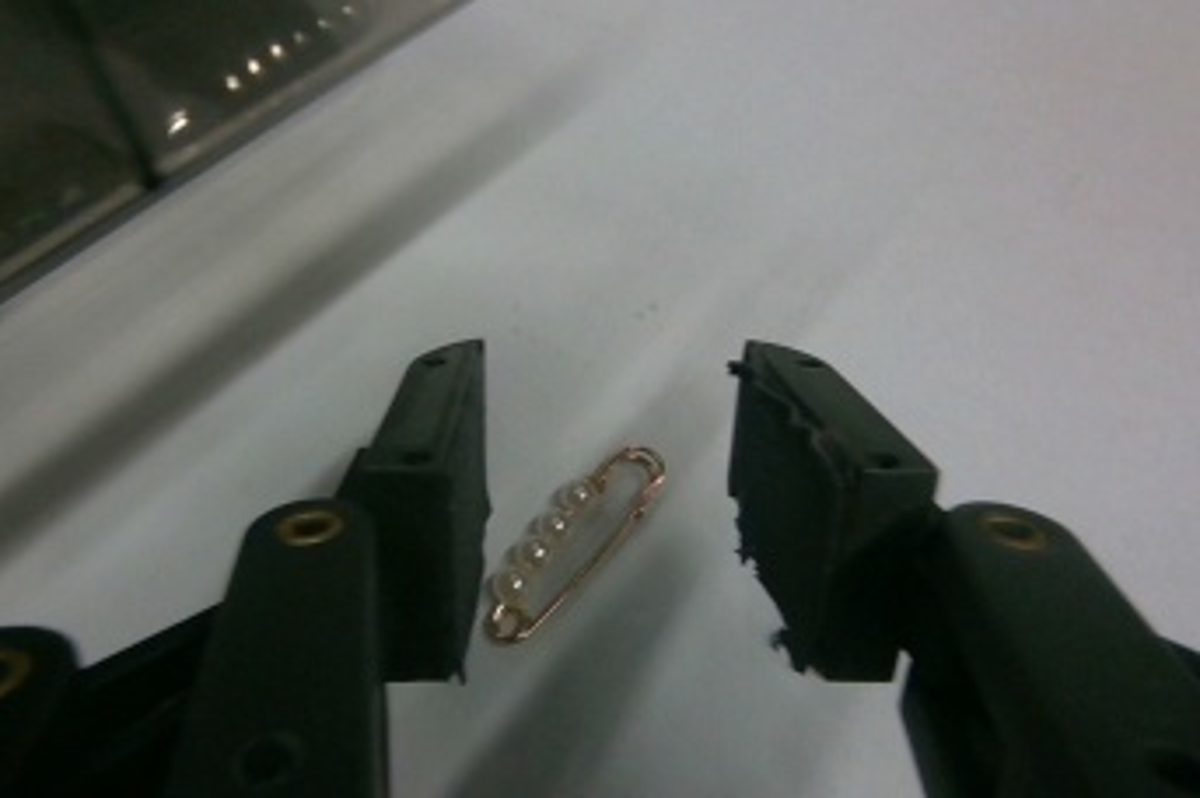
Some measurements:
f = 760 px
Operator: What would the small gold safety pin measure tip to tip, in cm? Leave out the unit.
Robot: 3.8
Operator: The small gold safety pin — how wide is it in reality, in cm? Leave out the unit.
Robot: 1.1
